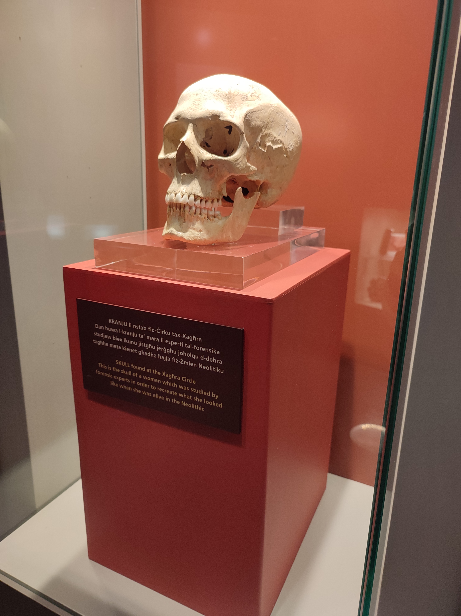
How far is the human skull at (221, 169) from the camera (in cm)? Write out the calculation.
Edges: (227, 74), (227, 242)
Actual span ≈ 19.0 cm
Span in pixels = 242 − 74 = 168 px
Focal length ≈ 440 px
Distance = focal length × actual span / span in pixels = 440 × 19.0 / 168 = 49.8 cm
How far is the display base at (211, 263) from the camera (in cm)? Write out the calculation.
Edges: (107, 269), (324, 228)
Actual span ≈ 26.9 cm
Span in pixels = √((324 − 107)² + (269 − 228)²) = 221 px
Distance = focal length × actual span / span in pixels = 440 × 26.9 / 221 = 53.6 cm
